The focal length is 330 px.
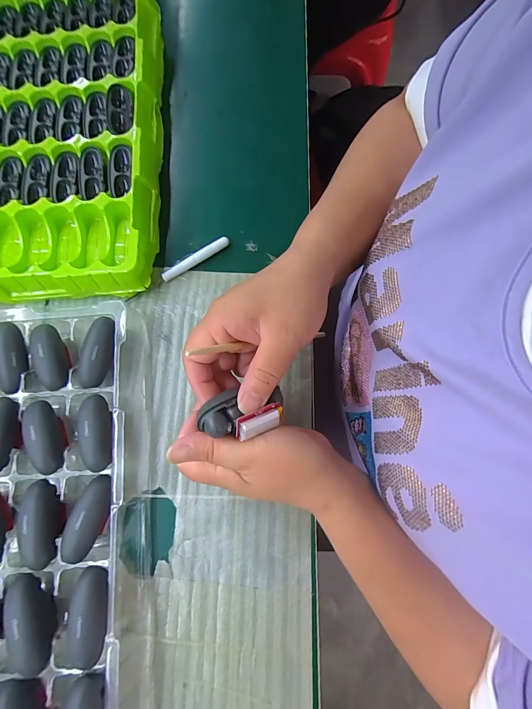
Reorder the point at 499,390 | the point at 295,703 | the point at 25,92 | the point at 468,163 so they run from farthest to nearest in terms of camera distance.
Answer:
the point at 25,92 → the point at 295,703 → the point at 468,163 → the point at 499,390

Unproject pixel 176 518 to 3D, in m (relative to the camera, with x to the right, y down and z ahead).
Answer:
(-0.082, 0.150, 0.299)

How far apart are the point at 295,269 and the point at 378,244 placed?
0.07 m

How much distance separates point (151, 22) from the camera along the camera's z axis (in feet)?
1.25

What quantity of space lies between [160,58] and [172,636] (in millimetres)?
619

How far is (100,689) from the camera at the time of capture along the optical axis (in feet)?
0.80

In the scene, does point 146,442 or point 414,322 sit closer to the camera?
point 414,322

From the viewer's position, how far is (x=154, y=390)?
0.33 meters

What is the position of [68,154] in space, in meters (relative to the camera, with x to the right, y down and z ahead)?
(-0.214, -0.217, 0.355)

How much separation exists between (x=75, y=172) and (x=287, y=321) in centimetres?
30.8

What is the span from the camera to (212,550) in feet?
0.96

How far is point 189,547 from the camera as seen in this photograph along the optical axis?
0.963ft

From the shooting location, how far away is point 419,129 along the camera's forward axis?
26.9 centimetres

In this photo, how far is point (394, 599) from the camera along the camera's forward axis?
228 millimetres

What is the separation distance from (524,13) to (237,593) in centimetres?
43.5

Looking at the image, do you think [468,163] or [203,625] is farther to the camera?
[203,625]

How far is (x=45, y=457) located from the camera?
0.905 ft

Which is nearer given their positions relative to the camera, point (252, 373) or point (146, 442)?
point (252, 373)

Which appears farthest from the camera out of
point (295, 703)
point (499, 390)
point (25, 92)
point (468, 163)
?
point (25, 92)

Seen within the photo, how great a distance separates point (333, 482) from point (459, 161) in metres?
0.22

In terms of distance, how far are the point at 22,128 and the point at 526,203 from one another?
19.12 inches

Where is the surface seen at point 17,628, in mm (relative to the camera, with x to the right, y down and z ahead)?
(-183, 202, 241)

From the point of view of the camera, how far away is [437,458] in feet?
0.63
